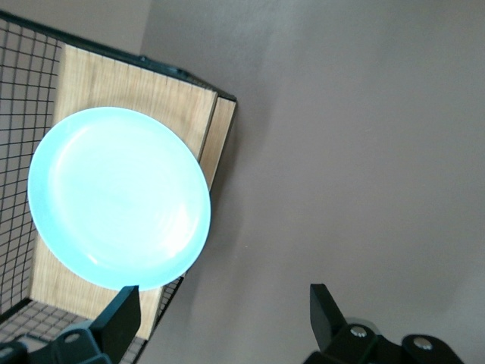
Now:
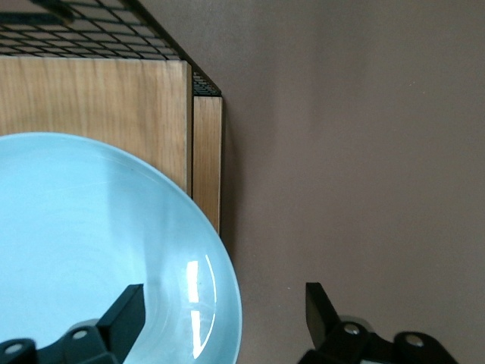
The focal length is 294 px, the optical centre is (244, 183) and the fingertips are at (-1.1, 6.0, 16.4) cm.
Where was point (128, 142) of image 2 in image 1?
[173, 125]
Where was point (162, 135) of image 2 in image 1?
[192, 127]
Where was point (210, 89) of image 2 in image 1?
[228, 97]
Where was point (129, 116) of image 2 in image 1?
[177, 111]
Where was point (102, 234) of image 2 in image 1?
[145, 170]
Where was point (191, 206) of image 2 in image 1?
[199, 174]
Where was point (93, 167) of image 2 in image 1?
[151, 133]
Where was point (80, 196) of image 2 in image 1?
[140, 146]
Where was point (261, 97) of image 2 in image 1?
[263, 109]
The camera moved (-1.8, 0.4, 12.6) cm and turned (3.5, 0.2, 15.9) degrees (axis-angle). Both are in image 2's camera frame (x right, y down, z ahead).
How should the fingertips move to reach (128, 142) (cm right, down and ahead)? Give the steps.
Same point in image 1: (173, 125)
Lens distortion: small
Corrected for the turn = (173, 125) rotated by (-3.5, -0.2, -15.9) degrees = (162, 165)
Parallax in x = 162 - 128 = 34 px
Pixels from centre = 162 - 244 = -82 px
Depth = (focal length × move right - pixels from centre × move ahead) / parallax = (294 × (-1.8) - (-82) × 12.6) / 34 = (-529.2 - (-1033.2)) / 34 = 504 / 34 = 14.8 cm
Right of the camera = (x - centre x) × depth / focal length = (128 - 244) × 14.8 / 294 = -5.8 cm
Down from the camera = (y - centre y) × depth / focal length = (142 - 183) × 14.8 / 294 = -2.1 cm
Offset = (right, down, depth) - fingertips = (-5.8, -2.1, 14.8) - (-1.1, 6.0, 16.4) = (-4.7, -8.1, -1.6) cm
If I closed now, would that point be between the fingertips? no
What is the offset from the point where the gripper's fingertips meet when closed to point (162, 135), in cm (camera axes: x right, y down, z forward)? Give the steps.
Same point in image 1: (192, 127)
Lens distortion: small
Corrected for the turn = (192, 127) rotated by (-3.5, -0.2, -15.9) degrees = (181, 161)
Parallax in y = 161 - 135 = 26 px
Pixels from centre = 161 - 183 = -22 px
Depth = (focal length × move down - pixels from centre × move ahead) / parallax = (294 × 0.4 - (-22) × 12.6) / 26 = (117.6 - (-277.2)) / 26 = 394.8 / 26 = 15.2 cm
Right of the camera = (x - centre x) × depth / focal length = (162 - 244) × 15.2 / 294 = -4.2 cm
Down from the camera = (y - centre y) × depth / focal length = (135 - 183) × 15.2 / 294 = -2.5 cm
Offset = (right, down, depth) - fingertips = (-4.2, -2.5, 15.2) - (-1.1, 6.0, 16.4) = (-3.1, -8.5, -1.2) cm
If I closed now, would that point be between the fingertips? no
